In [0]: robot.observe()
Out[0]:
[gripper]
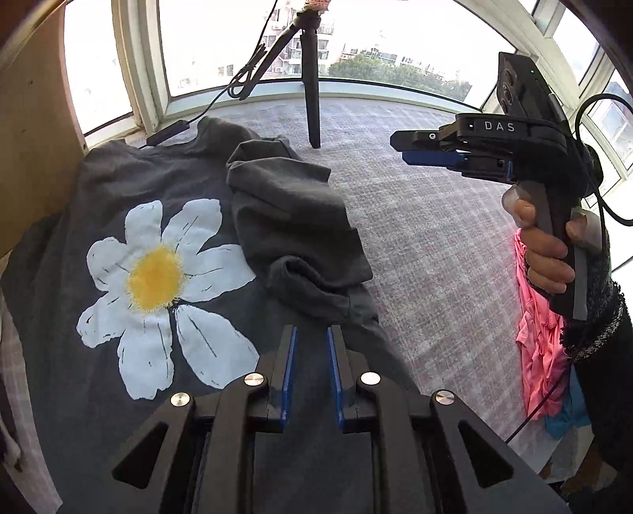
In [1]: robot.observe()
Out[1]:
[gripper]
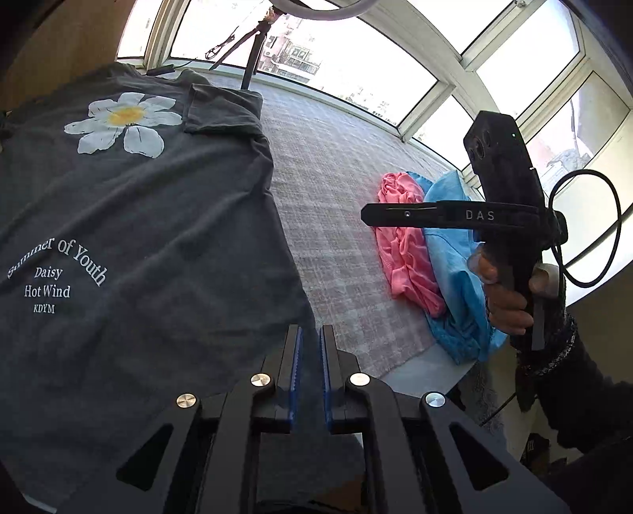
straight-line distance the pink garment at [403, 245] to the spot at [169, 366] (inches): 12.4
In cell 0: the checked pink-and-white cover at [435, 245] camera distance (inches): 9.0
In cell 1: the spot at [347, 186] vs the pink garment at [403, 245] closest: pink garment at [403, 245]
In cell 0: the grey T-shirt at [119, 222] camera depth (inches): 7.1
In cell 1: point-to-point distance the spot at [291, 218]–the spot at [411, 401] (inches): 9.8
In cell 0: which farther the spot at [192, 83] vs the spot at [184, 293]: spot at [192, 83]
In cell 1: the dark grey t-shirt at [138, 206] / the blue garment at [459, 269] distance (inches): 15.1
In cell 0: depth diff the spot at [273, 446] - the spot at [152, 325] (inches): -0.9
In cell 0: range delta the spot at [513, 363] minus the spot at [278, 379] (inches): 4.7
